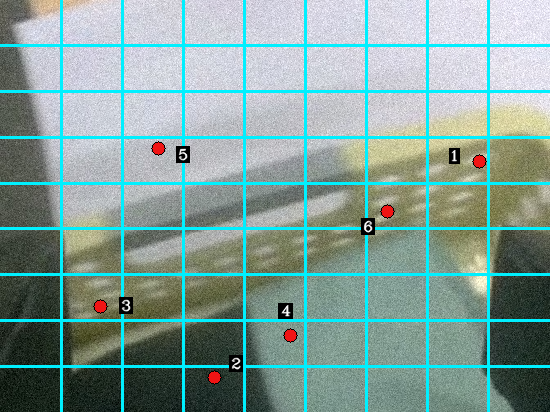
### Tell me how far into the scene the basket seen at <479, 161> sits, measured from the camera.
24.1 centimeters

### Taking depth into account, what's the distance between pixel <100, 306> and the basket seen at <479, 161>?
14.4 centimeters

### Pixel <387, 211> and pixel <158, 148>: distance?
11.5 centimeters

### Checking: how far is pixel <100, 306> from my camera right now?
26.2 centimeters

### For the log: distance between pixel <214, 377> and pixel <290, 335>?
2.6 centimeters

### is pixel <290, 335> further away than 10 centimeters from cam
yes

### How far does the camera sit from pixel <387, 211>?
25.9 centimeters

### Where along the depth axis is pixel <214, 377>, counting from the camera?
21.3 centimeters

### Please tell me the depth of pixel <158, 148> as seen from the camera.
32.1 centimeters

